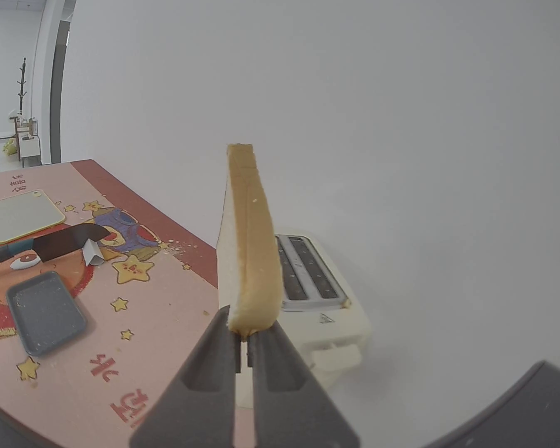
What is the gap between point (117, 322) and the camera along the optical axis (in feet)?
0.88

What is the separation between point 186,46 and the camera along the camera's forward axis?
374mm

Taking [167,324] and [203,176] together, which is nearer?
[167,324]

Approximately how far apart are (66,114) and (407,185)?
175.7 cm

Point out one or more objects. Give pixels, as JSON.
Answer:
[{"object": "bread", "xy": [252, 243]}]

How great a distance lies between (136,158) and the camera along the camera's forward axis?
0.57m

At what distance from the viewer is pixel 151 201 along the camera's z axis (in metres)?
0.58

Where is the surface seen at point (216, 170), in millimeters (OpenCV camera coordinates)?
(-137, -116, 440)

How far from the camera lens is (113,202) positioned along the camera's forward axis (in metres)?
0.53

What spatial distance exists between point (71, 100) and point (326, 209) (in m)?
1.54

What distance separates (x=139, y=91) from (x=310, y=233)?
2.106ft

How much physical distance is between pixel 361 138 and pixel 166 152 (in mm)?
474

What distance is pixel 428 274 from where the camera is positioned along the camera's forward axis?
1.039ft

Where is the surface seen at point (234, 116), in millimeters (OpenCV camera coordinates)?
(-86, -211, 382)

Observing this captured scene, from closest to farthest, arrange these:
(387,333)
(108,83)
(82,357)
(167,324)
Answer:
(82,357) → (167,324) → (387,333) → (108,83)

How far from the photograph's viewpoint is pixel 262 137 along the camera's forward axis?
14.64 inches

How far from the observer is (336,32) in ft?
0.85

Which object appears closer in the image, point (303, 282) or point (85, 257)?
point (303, 282)
